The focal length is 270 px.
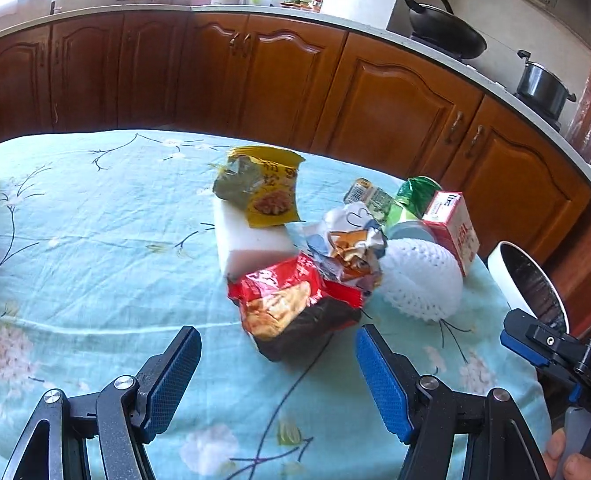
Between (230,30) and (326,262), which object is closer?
(326,262)

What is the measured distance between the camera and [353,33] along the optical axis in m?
0.669

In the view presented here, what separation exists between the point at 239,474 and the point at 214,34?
4.653 feet

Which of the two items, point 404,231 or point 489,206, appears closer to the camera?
point 404,231

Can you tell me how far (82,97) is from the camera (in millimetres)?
829

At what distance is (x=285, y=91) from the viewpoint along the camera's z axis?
0.918 meters

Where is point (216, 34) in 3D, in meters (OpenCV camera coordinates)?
(-0.334, -0.954, 0.945)

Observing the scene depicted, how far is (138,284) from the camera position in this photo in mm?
162

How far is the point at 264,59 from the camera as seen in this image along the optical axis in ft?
2.938

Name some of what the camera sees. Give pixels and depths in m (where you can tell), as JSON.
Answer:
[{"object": "pot", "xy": [544, 89]}, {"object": "crumpled wrapper", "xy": [346, 243], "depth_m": 0.167}, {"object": "light blue flowered cloth", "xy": [91, 243], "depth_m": 0.171}, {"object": "green can", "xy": [412, 199], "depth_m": 0.258}, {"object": "white foam net", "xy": [421, 282]}, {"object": "white foam block", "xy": [254, 243], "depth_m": 0.181}]

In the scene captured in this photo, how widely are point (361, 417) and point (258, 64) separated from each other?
1.145m

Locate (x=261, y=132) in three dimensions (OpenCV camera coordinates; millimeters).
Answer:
(-136, -451, 1069)

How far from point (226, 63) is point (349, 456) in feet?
4.304

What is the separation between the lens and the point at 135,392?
63 millimetres

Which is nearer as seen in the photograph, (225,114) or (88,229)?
(88,229)

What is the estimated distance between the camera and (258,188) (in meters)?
0.178

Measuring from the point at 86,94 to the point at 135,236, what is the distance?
4.097 feet

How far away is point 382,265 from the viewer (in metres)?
0.184
